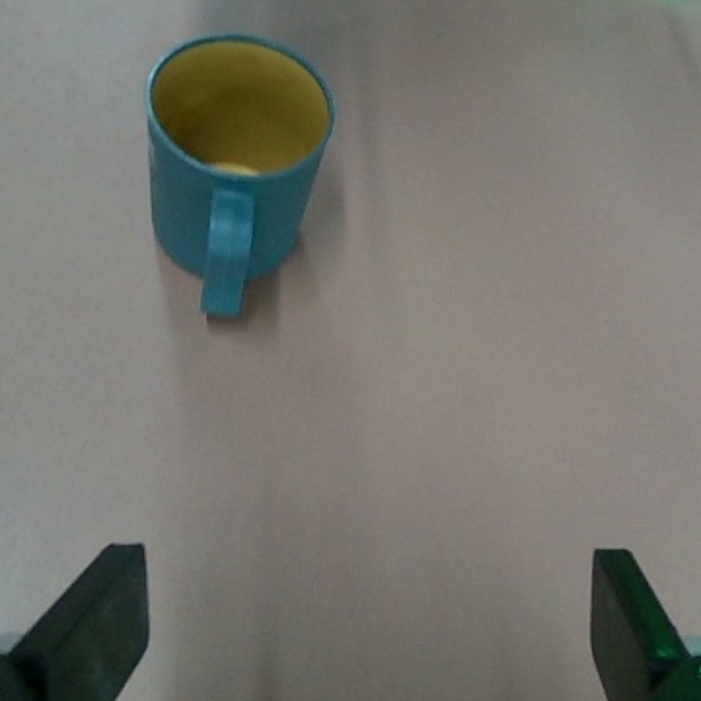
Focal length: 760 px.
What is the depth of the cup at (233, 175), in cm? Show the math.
Real size ≈ 7.5 cm
Opposite edges: (150, 179), (315, 172)
Size in pixels = √((315 − 150)² + (179 − 172)²) = 165 px
Distance = focal length × real size ÷ size in pixels = 760 × 7.5 ÷ 165 = 34.5 cm
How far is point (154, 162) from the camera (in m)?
0.33
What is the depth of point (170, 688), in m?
0.29
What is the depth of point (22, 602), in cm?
29.2
